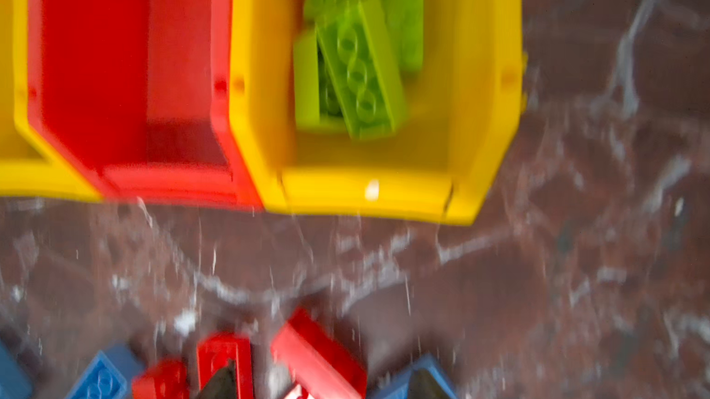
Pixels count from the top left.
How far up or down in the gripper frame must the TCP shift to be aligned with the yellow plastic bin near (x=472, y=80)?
71 millimeters up
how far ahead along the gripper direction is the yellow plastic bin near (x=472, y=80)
about 97 millimeters
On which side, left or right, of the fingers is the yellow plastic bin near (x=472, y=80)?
right
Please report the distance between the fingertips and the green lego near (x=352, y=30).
about 153 millimeters
